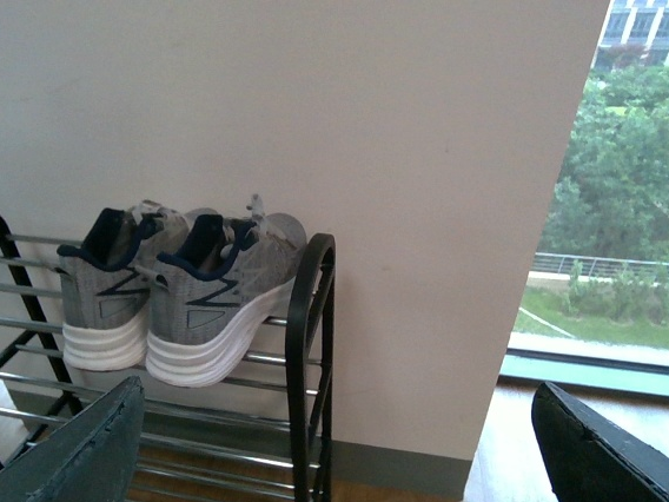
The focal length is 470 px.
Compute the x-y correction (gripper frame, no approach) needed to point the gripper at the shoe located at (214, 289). 78 mm left and 121 mm down
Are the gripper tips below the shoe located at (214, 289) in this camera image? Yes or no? Yes
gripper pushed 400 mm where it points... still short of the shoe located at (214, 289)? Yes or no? No
